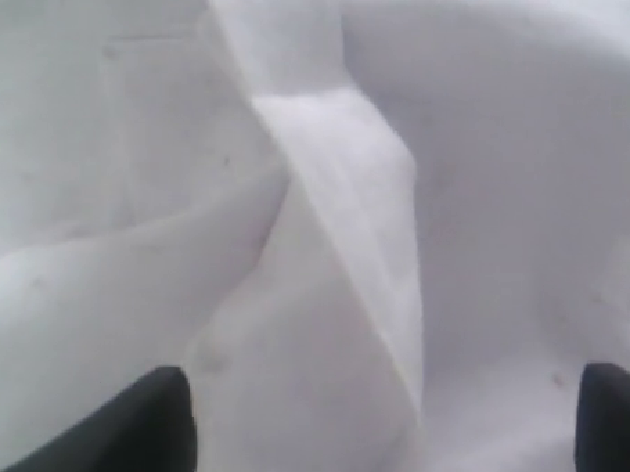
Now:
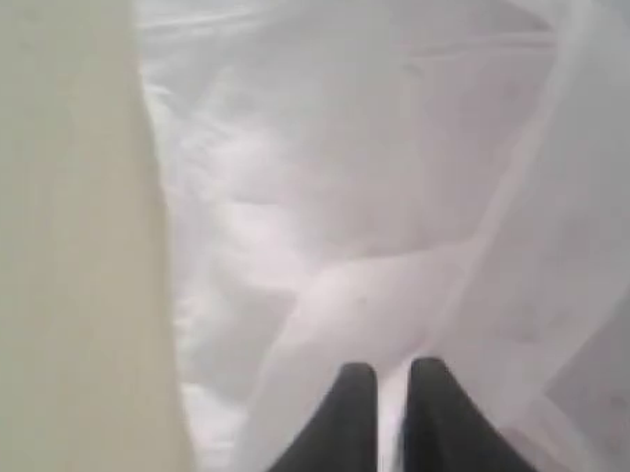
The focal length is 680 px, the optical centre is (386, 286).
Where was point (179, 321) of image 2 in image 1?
out of view
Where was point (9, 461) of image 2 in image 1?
out of view
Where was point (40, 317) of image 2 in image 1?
out of view
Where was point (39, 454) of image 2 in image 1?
out of view
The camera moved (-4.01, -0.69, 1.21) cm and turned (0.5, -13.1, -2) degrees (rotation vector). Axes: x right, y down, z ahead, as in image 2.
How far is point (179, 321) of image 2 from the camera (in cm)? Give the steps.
In image 1: out of view, so can't triangulate
Depth ~ 22.4 cm
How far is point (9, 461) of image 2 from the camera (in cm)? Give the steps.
In image 1: out of view, so can't triangulate
Depth ~ 23.5 cm
